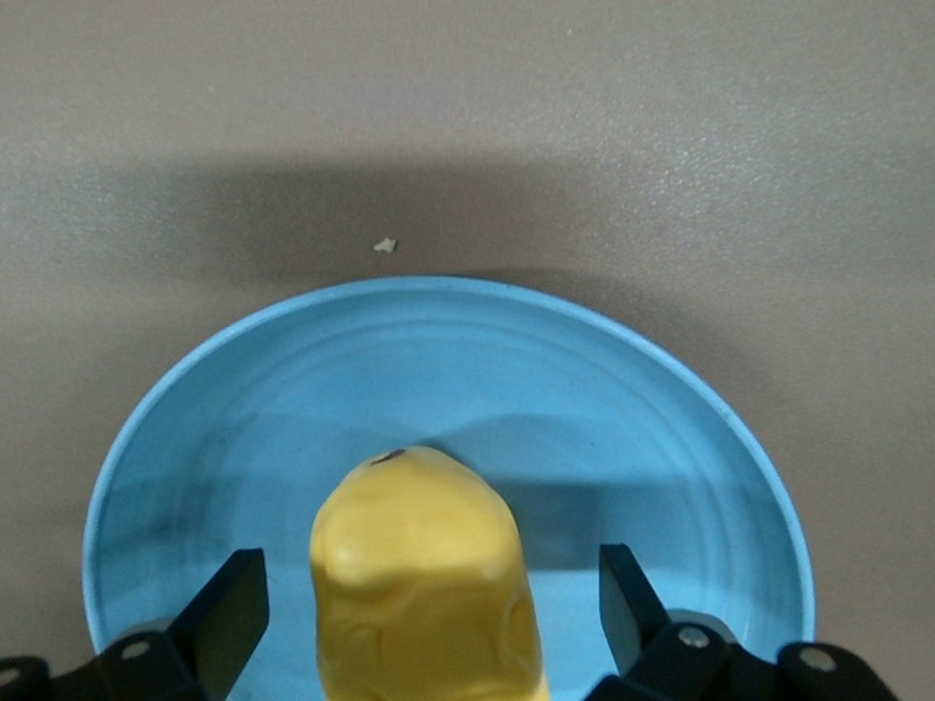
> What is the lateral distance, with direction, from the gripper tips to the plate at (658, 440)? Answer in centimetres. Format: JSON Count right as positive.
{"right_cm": 6.2}
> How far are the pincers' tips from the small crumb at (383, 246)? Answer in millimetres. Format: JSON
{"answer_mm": 90}
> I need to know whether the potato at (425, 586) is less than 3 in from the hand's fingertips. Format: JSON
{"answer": true}
